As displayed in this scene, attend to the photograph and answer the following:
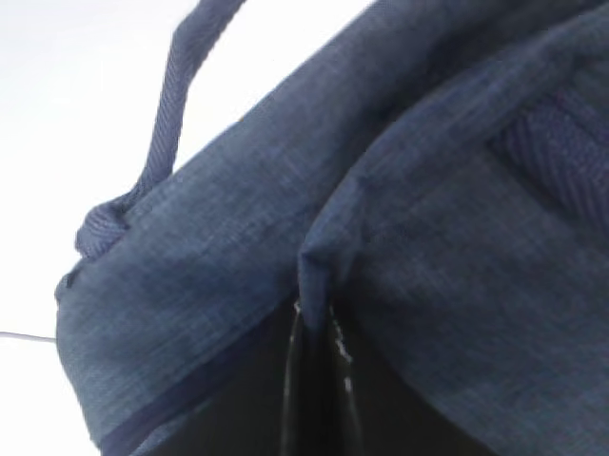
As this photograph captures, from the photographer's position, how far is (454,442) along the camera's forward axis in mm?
64

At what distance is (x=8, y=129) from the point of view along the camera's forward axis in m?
0.316

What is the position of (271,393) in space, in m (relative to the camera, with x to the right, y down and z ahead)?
(-0.006, 0.032, 0.082)

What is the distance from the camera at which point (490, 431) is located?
5.20 inches

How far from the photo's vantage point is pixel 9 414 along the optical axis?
402mm

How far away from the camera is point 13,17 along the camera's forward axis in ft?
0.995

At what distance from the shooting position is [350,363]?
0.305ft

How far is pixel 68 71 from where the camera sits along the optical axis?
31.0cm

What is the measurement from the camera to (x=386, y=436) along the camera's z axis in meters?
0.069

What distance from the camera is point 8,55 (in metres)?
0.306

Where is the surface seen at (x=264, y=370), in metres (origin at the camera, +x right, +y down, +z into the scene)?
(-0.008, 0.030, 0.089)

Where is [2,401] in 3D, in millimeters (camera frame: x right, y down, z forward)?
(-257, 161, 400)
